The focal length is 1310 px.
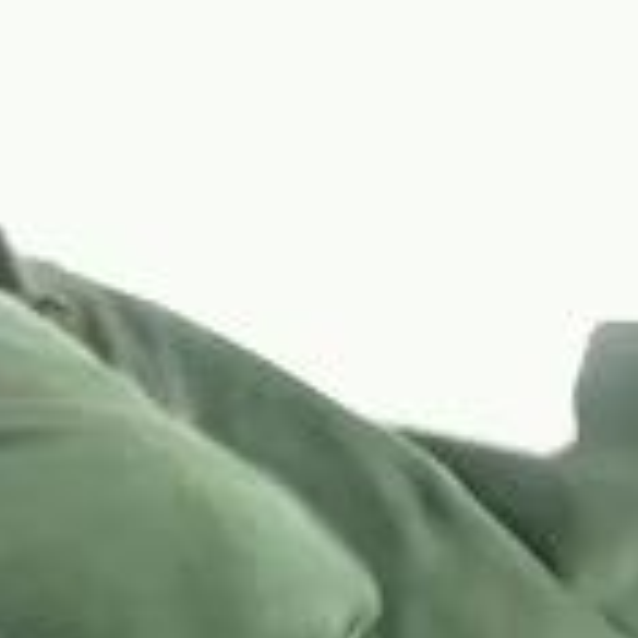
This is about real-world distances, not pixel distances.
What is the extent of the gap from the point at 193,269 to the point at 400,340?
0.11 meters

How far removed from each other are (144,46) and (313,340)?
13.1cm

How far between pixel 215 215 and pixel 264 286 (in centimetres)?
3.4

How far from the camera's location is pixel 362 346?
21.39 inches

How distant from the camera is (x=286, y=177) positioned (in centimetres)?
53.2

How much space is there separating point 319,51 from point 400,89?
4.8 centimetres

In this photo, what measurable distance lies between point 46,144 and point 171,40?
7.3 cm

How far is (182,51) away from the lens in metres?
0.51

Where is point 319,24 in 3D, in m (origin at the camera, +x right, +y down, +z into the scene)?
(0.000, -0.122, 0.554)

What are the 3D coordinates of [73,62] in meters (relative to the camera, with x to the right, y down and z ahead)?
(-0.088, -0.092, 0.472)

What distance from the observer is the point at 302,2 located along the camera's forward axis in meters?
0.55

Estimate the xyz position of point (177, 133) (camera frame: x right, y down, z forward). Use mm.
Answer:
(-54, -70, 498)

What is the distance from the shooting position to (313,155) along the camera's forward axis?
1.784 feet

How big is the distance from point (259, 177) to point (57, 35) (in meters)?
0.10

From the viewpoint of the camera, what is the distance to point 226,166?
1.679 feet

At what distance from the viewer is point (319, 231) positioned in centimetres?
53.9

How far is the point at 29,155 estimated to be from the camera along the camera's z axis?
454 mm

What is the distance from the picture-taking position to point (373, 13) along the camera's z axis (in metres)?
0.58
